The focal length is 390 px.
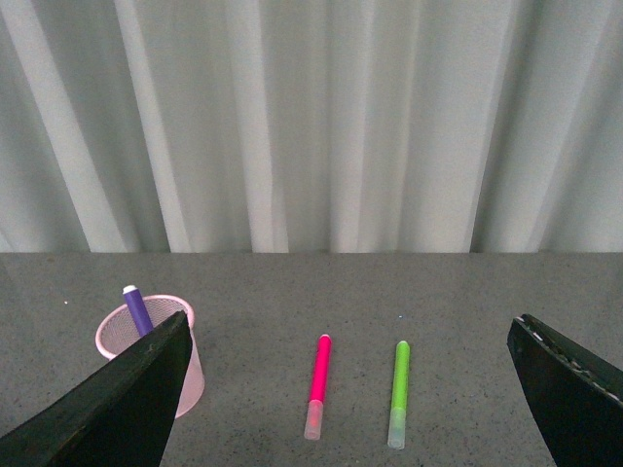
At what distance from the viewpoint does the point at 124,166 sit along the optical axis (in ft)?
2.103

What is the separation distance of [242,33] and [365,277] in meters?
0.383

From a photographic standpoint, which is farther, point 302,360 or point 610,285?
point 610,285

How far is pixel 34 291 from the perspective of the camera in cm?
58.7

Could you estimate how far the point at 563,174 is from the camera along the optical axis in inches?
23.61

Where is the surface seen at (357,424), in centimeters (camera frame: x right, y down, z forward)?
(4.6, 18.7, 38.5)

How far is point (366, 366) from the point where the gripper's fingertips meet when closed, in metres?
0.376

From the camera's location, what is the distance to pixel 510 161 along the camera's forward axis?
60.7 cm

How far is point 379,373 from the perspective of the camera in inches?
17.35

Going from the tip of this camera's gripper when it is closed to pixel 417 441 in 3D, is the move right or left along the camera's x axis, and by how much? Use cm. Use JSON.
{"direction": "right", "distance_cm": 9.3}

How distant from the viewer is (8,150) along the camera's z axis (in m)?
0.598

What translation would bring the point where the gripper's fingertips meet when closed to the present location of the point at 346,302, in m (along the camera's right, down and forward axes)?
(0.041, 0.069, 0.453)

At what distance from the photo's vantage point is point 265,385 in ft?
1.411

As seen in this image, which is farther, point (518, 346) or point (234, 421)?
point (234, 421)

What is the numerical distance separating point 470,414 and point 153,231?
582 millimetres

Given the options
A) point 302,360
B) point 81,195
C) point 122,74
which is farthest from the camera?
point 81,195

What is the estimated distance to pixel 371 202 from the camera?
25.20 inches

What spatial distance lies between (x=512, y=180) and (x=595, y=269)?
19.2 centimetres

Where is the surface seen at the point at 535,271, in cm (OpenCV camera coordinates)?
(35.3, 5.3, 60.5)

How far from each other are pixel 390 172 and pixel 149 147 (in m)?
0.377

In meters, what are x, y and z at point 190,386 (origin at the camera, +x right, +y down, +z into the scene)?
(-0.123, 0.151, 0.392)

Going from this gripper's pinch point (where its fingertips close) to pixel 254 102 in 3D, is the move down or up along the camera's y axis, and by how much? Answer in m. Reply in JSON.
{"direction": "up", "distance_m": 0.212}

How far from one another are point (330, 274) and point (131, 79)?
416 millimetres

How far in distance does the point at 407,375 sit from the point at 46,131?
63.5 centimetres

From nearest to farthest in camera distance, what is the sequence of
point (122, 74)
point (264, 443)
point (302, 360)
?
1. point (264, 443)
2. point (302, 360)
3. point (122, 74)

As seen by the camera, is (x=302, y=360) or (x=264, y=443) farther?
(x=302, y=360)

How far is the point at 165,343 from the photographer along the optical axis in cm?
8.5
